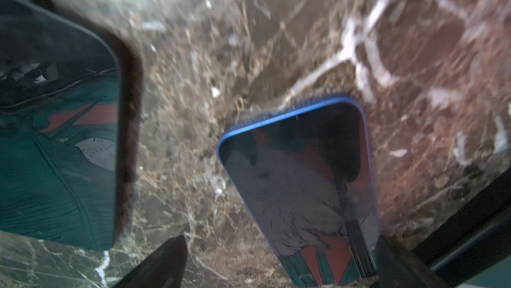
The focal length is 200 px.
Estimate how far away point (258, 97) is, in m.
0.090
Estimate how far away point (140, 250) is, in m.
0.162
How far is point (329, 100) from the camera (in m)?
0.088
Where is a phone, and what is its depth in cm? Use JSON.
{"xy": [295, 157], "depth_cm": 10.2}
